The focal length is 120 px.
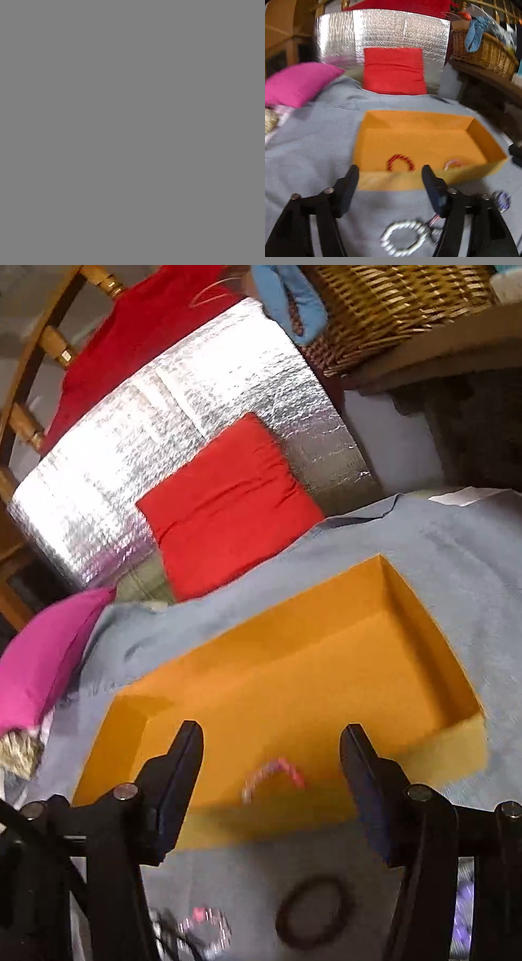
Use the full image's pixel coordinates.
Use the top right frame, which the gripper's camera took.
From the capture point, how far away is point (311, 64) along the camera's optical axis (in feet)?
1.403

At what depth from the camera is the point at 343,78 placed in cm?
50.4

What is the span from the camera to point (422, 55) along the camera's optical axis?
2.559ft

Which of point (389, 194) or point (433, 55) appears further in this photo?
point (433, 55)

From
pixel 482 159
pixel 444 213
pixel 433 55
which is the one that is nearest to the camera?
pixel 444 213

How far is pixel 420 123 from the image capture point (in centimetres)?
35.7

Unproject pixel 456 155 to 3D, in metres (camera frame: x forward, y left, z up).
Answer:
(0.284, -0.168, -0.069)

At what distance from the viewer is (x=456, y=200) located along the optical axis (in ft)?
0.202

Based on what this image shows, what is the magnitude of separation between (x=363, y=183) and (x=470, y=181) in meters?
0.238

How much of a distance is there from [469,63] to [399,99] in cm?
50.2

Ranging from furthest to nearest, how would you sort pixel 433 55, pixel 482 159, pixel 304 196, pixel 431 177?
pixel 433 55
pixel 482 159
pixel 304 196
pixel 431 177

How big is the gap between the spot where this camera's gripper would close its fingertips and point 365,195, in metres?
0.115

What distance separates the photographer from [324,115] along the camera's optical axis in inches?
15.48

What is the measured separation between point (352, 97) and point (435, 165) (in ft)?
1.357

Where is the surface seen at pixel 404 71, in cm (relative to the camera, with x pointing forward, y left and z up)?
(70.8, -7.4, 36.6)

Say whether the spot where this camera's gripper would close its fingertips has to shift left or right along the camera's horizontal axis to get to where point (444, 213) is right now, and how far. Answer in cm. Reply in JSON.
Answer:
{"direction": "right", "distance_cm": 3.9}

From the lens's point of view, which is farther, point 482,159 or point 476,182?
point 482,159

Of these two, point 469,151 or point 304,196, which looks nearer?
point 304,196

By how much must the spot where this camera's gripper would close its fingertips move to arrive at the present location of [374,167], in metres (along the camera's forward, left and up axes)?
(0.113, 0.035, -0.040)

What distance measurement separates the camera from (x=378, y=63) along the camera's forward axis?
0.704 meters

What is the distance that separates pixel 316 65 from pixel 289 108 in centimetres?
23.7

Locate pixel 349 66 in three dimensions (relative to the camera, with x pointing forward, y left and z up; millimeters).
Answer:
(786, 327, 469)

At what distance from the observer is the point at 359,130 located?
0.819 feet

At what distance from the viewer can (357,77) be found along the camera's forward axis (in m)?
0.854

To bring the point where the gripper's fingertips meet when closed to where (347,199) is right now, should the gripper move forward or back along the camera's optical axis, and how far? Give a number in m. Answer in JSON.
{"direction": "back", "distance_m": 0.056}

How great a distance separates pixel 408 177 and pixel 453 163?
14.4 cm

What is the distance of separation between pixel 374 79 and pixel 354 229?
0.712 meters
